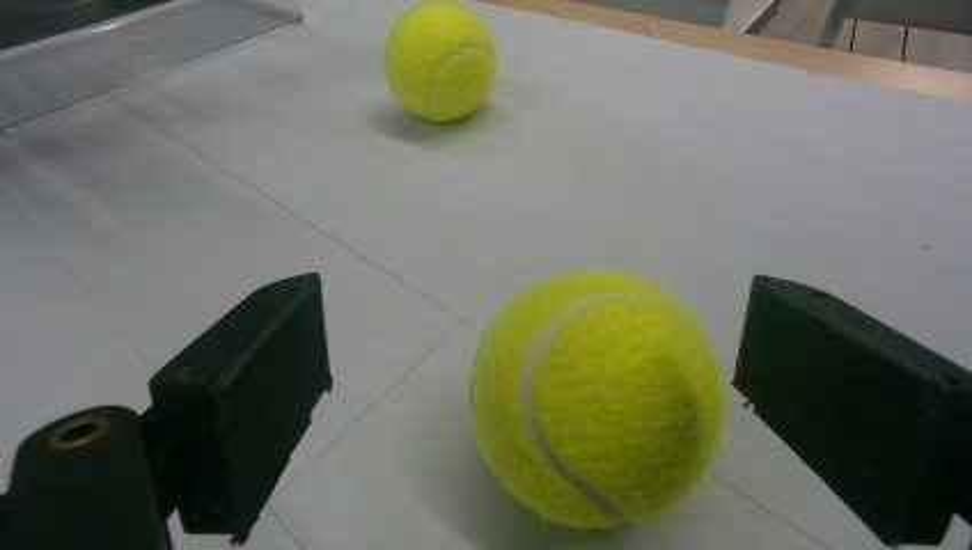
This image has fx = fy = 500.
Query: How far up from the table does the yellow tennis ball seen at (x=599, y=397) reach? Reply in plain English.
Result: It stands 0.06 m high.
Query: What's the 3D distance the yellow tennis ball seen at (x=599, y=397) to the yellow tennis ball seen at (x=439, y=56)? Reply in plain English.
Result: My estimate is 0.22 m.
